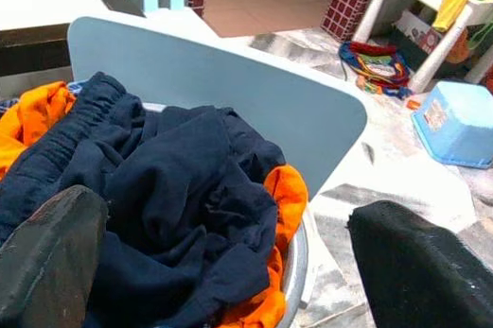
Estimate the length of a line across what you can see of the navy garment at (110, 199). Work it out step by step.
Real size ~ 21.6 cm
Opposite edges: (39, 142), (238, 301)
Apparent size = sqrt((238 - 39)**2 + (301 - 142)**2) = 255 px
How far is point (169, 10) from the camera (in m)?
1.26
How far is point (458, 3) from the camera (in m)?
1.45
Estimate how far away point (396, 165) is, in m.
1.35
